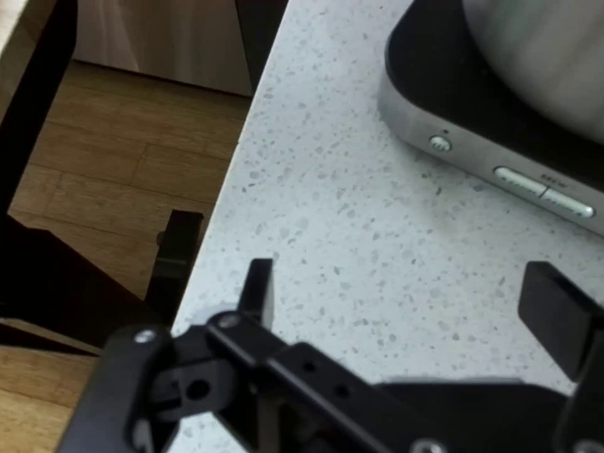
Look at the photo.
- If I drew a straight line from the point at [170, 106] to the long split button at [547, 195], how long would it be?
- Approx. 126.3 cm.
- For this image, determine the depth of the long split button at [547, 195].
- Approx. 18.7 cm.
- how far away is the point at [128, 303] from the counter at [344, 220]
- Approx. 64.3 cm.
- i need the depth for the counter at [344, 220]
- Approx. 20.7 cm.
